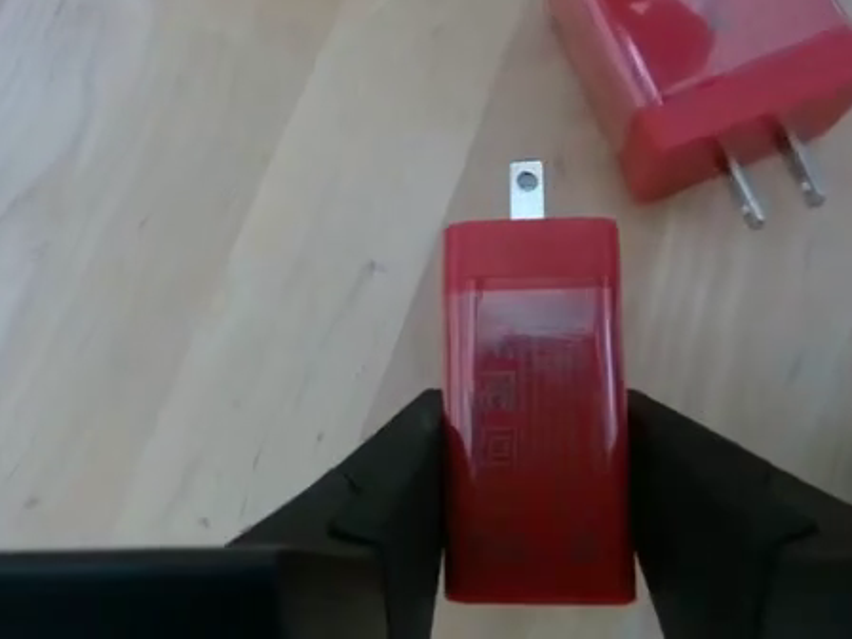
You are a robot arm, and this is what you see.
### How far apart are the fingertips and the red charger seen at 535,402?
The gap is 0.020m.

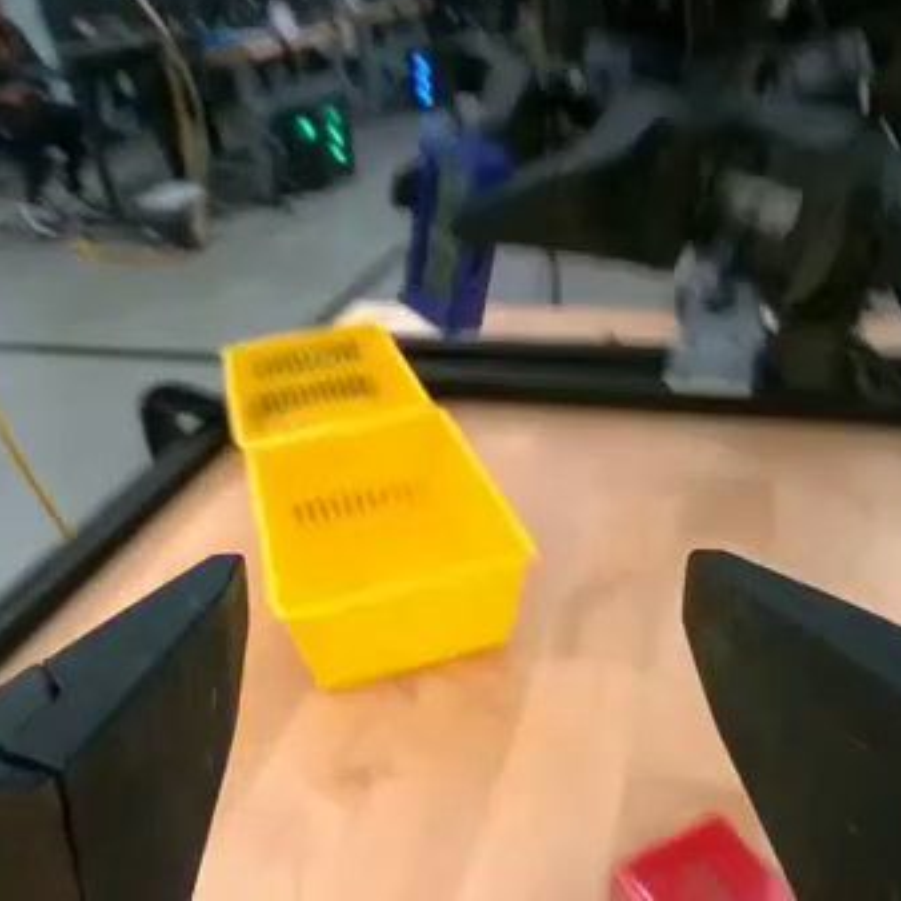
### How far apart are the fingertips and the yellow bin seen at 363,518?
The gap is 0.389m.

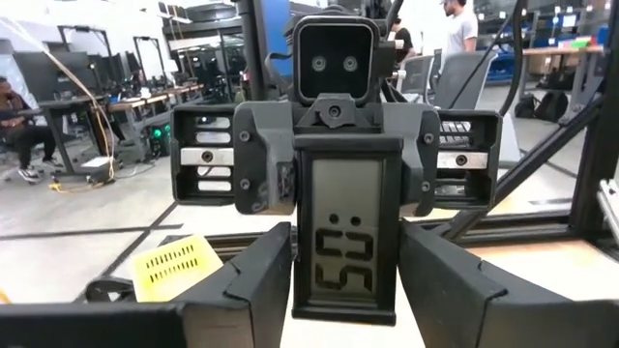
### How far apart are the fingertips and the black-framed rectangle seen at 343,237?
The gap is 0.007m.

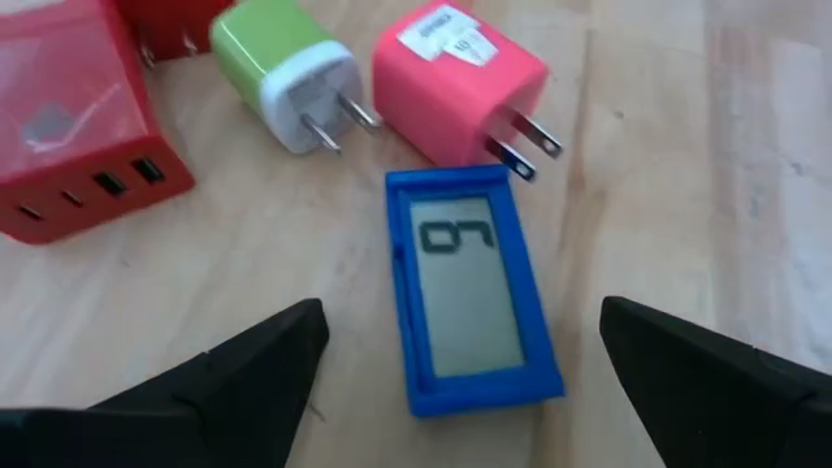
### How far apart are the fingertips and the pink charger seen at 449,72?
The gap is 0.060m.

